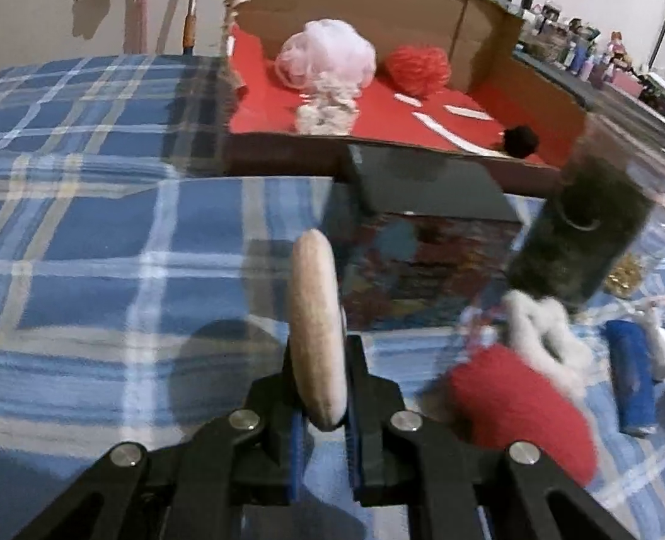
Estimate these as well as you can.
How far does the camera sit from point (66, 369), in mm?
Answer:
About 115 millimetres.
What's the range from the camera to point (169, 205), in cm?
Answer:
About 19 centimetres.
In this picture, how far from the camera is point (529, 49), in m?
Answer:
About 1.03 metres.
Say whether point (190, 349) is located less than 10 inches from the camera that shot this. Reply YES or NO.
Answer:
YES.
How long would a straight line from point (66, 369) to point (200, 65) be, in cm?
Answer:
About 36 centimetres.
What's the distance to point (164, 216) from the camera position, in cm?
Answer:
About 18 centimetres.
